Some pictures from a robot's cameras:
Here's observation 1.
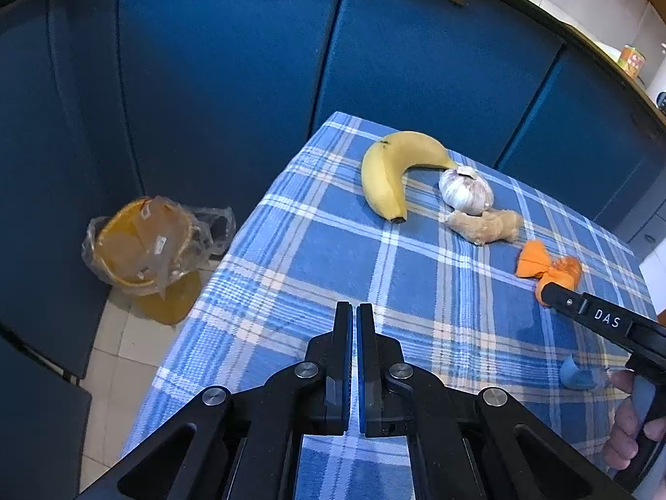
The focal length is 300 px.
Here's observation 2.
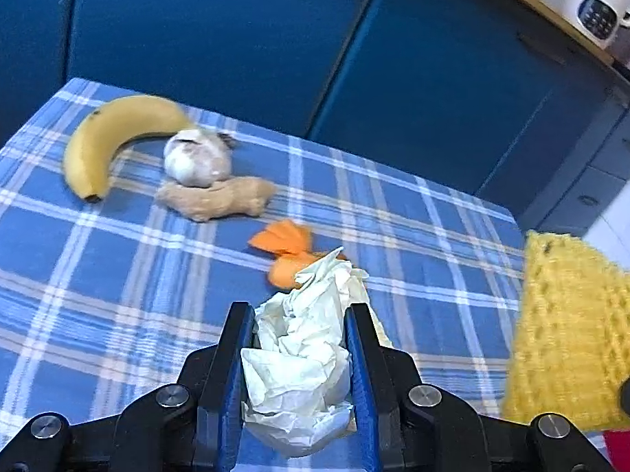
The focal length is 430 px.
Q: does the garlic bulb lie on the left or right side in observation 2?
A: left
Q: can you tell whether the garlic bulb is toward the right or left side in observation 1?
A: right
